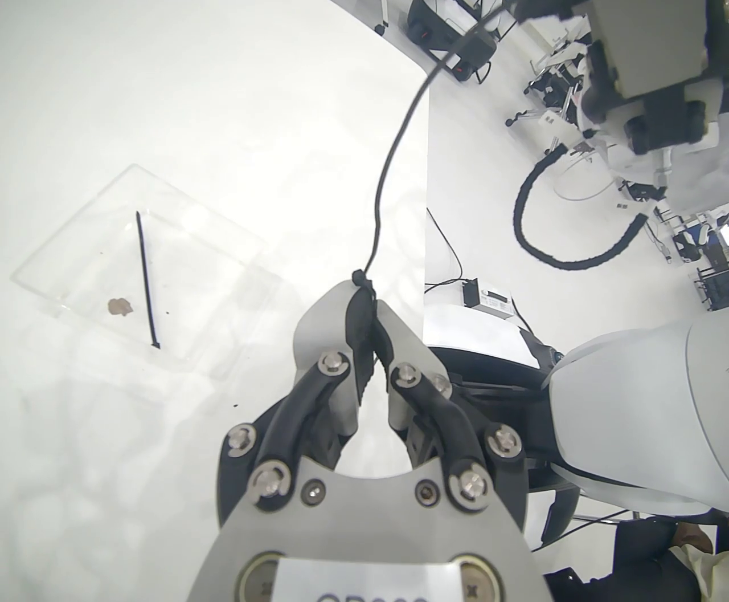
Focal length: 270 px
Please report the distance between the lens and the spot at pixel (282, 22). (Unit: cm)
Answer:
Roughly 33.7 cm.
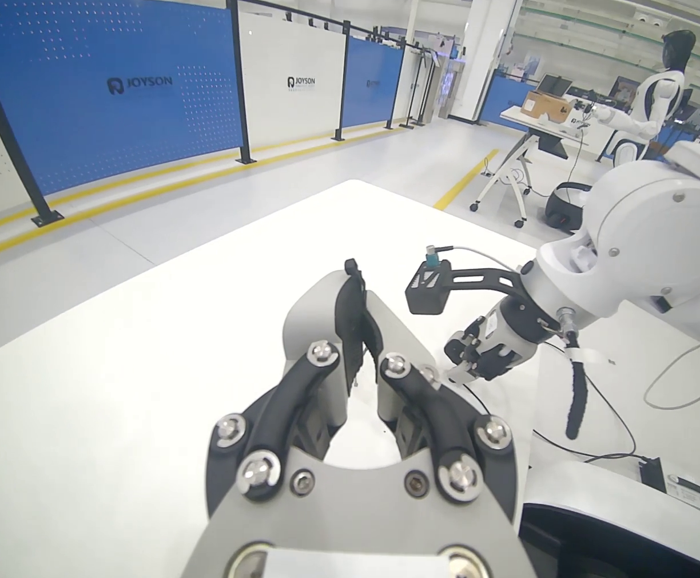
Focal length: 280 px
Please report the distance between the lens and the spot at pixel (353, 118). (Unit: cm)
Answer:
Roughly 332.2 cm.
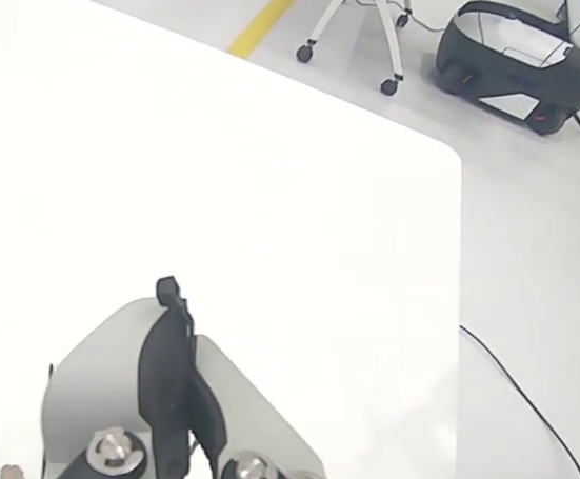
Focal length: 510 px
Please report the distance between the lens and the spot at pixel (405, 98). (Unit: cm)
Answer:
Roughly 246.2 cm.
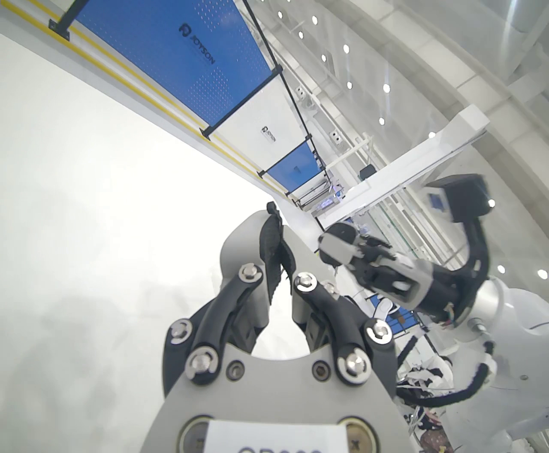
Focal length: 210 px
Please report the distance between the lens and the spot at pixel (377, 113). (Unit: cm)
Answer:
Roughly 583.4 cm.
